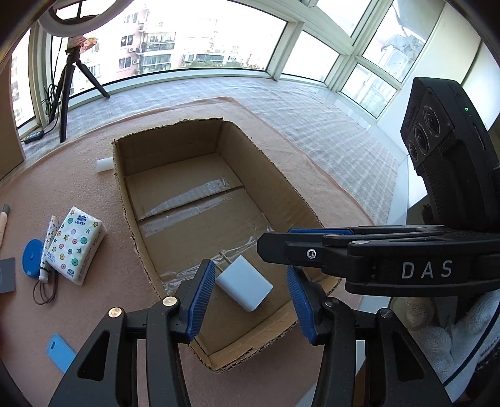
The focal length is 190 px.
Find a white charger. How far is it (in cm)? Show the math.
Position in the image: (244, 285)
Edge pixels: (226, 267), (262, 301)
Size in pixels = sqrt((262 - 226)^2 + (301 - 267)^2) = 50 px
Physical size: about 4.7 cm
Depth = focal length * physical size / size in pixels = 190 * 4.7 / 50 = 17.9 cm
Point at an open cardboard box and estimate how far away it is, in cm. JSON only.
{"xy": [281, 178], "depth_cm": 22.8}
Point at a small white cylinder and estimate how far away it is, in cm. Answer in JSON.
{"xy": [104, 164], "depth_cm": 21.8}
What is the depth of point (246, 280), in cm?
17.6
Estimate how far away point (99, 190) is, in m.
0.20
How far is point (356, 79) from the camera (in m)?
1.04
